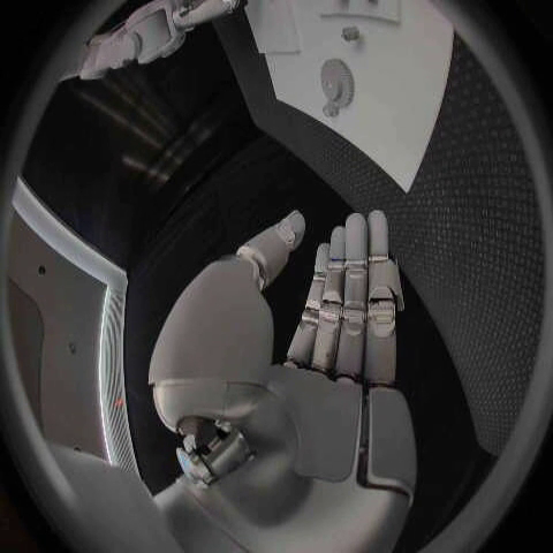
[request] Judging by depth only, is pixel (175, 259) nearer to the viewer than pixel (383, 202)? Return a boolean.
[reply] False
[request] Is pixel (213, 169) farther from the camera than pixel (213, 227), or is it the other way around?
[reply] Pixel (213, 169).
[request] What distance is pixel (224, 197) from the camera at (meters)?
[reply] ~1.3 m.
